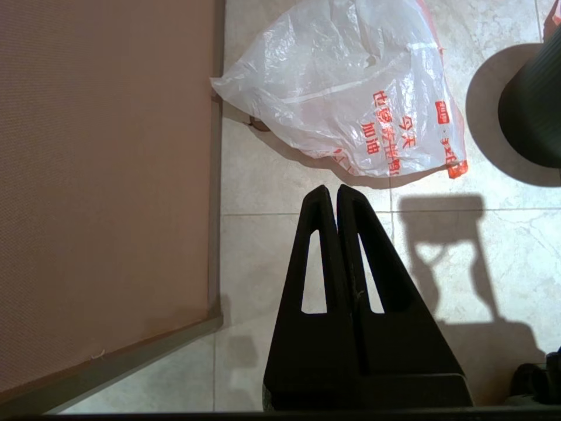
Question: What's the spatial distance between the new bag at (346, 88) and the point at (480, 40)?
[a] 16.9 centimeters
[b] 32.3 centimeters
Answer: b

Question: What's the spatial distance between the point at (282, 175) and the point at (391, 182)?
[a] 40.8 centimeters
[b] 19.6 centimeters
[c] 84.9 centimeters
[d] 9.4 centimeters
Answer: b

Question: What's the spatial distance between the point at (560, 303) and the point at (371, 83)?
[a] 22.3 centimeters
[b] 32.9 centimeters
[c] 48.4 centimeters
Answer: c

Question: What's the spatial distance between the point at (492, 28) and the point at (27, 329)?
[a] 86.2 centimeters
[b] 120.9 centimeters
[c] 169.7 centimeters
[d] 61.4 centimeters
Answer: a

